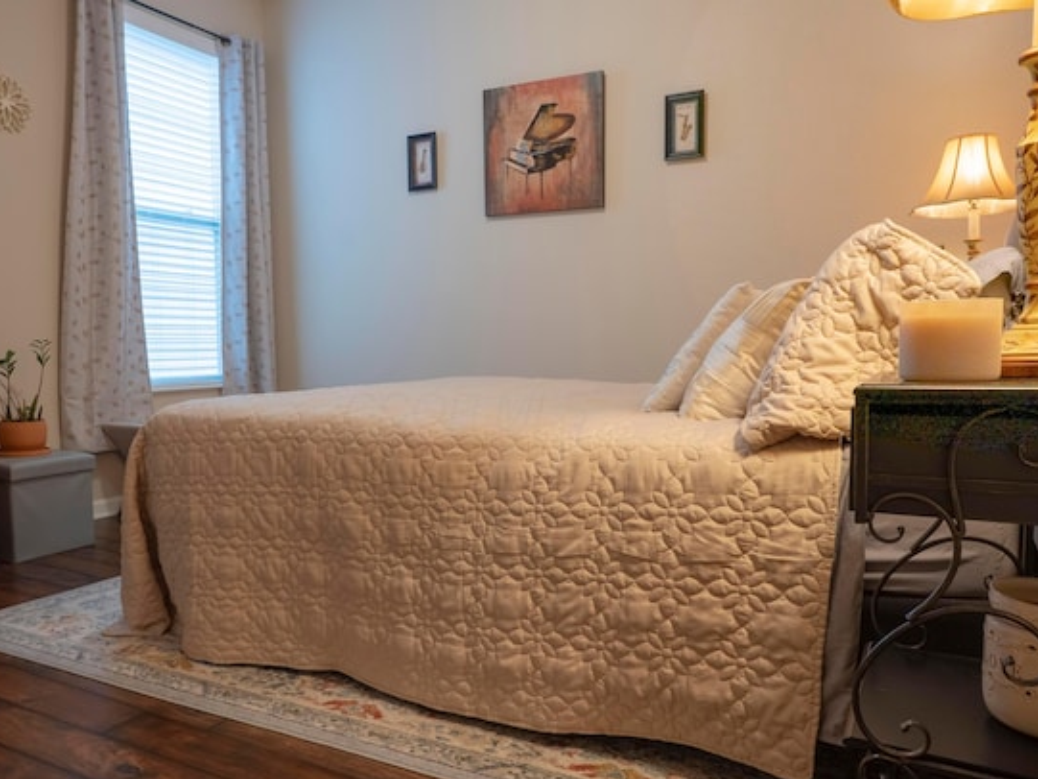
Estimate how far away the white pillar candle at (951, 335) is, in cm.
108.7
